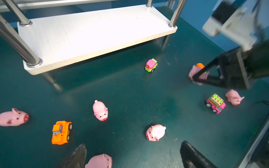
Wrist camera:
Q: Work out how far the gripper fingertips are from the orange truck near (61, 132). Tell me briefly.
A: 17.9 centimetres, roughly.
